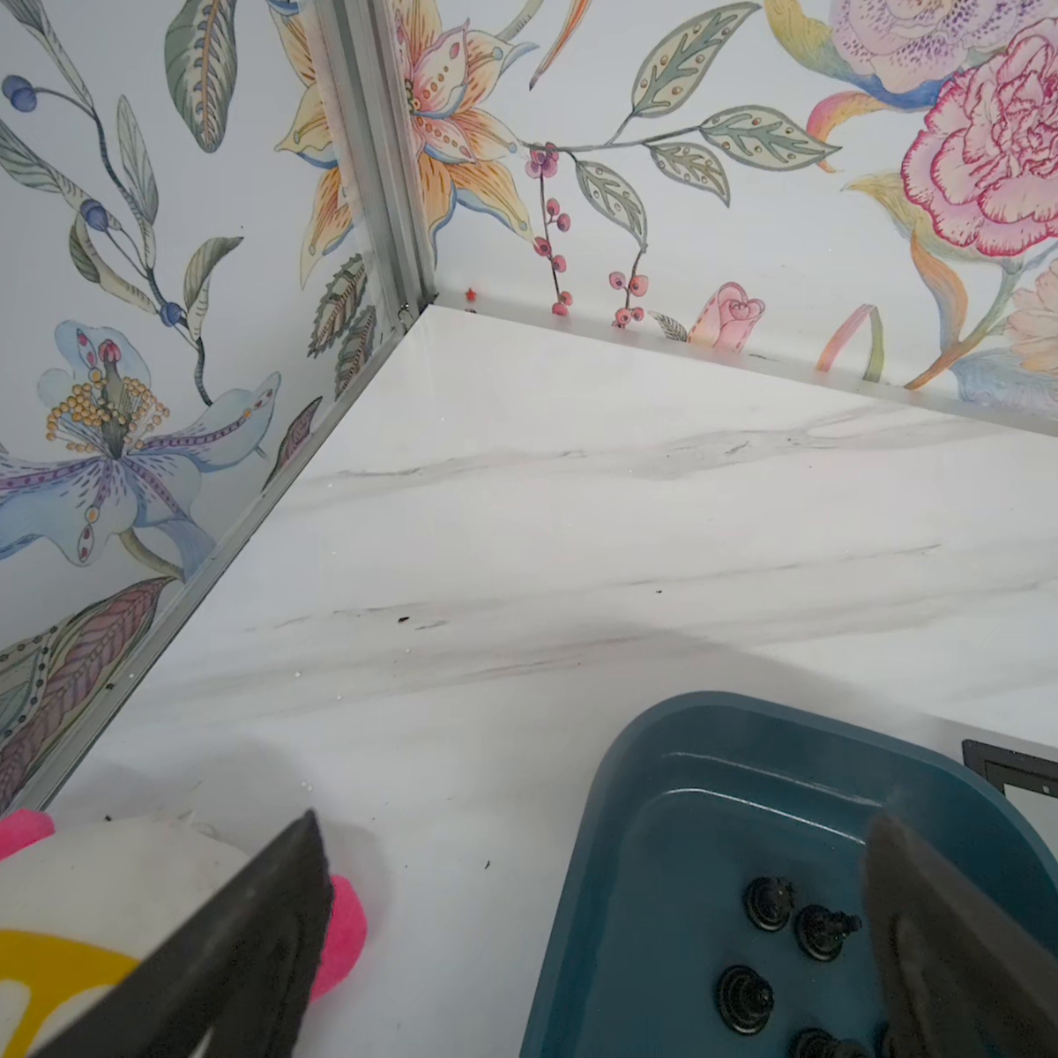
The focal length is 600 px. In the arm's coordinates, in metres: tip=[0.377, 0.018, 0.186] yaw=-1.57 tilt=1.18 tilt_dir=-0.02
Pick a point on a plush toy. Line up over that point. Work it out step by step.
Plush toy: pixel (34, 915)
Going straight down, the gripper lands at: (573, 955)
Offset right in the picture: about -0.154 m
Offset up in the picture: about 0.008 m
Picture right, in the arm's axes = (cos(yaw), sin(yaw)) = (cos(-1.57), sin(-1.57)) = (0.001, -1.000)
Picture up, in the arm's axes = (-sin(yaw), cos(yaw)) = (1.000, 0.001)
Move = offset right * picture right + offset up * picture up = -0.154 * (0.001, -1.000) + 0.008 * (1.000, 0.001) = (0.008, 0.154) m
New position = tip + move = (0.377, 0.018) + (0.008, 0.154) = (0.385, 0.172) m
Length of the move = sqrt(0.008^2 + 0.154^2) = 0.154 m
Lined up before the move (within 0.02 m)? 0.154 >= 0.02, so no
